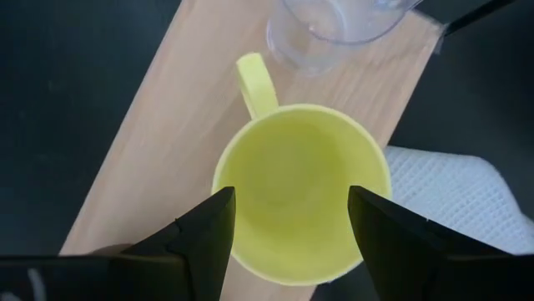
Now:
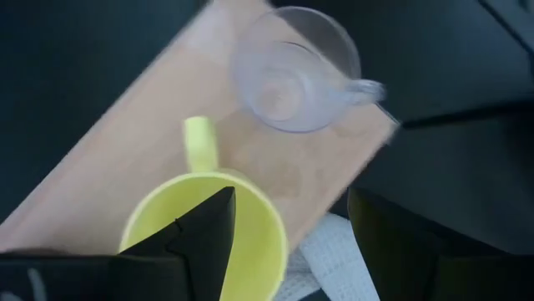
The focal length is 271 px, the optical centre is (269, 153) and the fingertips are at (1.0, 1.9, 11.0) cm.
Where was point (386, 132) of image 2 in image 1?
[433, 40]
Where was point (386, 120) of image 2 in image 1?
[430, 28]
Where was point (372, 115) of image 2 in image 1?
[414, 25]
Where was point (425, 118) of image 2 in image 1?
[473, 10]
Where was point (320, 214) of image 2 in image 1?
[383, 145]
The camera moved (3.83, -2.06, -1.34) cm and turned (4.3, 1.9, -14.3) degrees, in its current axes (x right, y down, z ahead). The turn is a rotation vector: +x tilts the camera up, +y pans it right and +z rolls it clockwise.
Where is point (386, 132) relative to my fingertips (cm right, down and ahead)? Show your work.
Same point in image 1: (433, 40)
Lens distortion: small
Corrected for the turn = (433, 40) rotated by (-4.3, -1.9, 14.3) degrees = (437, 106)
Parallax in x = 437 − 386 = 51 px
Pixels from centre = 437 − 269 = 168 px
Depth = (focal length × move right − pixels from centre × move ahead) ÷ parallax = (271 × 3.83 − 168 × (-1.34)) ÷ 51 = (1037.93 − (-225.12)) ÷ 51 = 1263.05 ÷ 51 = 24.8 cm
Right of the camera = (x − centre x) × depth ÷ focal length = (386 − 269) × 24.8 ÷ 271 = 10.7 cm
Down from the camera = (y − centre y) × depth ÷ focal length = (132 − 153) × 24.8 ÷ 271 = -1.9 cm
Offset = (right, down, depth) − fingertips = (10.7, -1.9, 24.8) − (1.0, 1.9, 11.0) = (9.7, -3.8, 13.8) cm
Would the fingertips close on that exact spot? no
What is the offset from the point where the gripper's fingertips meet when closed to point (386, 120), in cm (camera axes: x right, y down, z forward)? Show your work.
Same point in image 1: (430, 28)
Lens distortion: small
Corrected for the turn = (430, 28) rotated by (-4.3, -1.9, 14.3) degrees = (436, 94)
Parallax in x = 436 − 386 = 50 px
Pixels from centre = 436 − 269 = 167 px
Depth = (focal length × move right − pixels from centre × move ahead) ÷ parallax = (271 × 3.83 − 167 × (-1.34)) ÷ 50 = (1037.93 − (-223.78)) ÷ 50 = 1261.71 ÷ 50 = 25.2 cm
Right of the camera = (x − centre x) × depth ÷ focal length = (386 − 269) × 25.2 ÷ 271 = 10.9 cm
Down from the camera = (y − centre y) × depth ÷ focal length = (120 − 153) × 25.2 ÷ 271 = -3.1 cm
Offset = (right, down, depth) − fingertips = (10.9, -3.1, 25.2) − (1.0, 1.9, 11.0) = (9.9, -5.0, 14.2) cm
Would the fingertips close on that exact spot? no
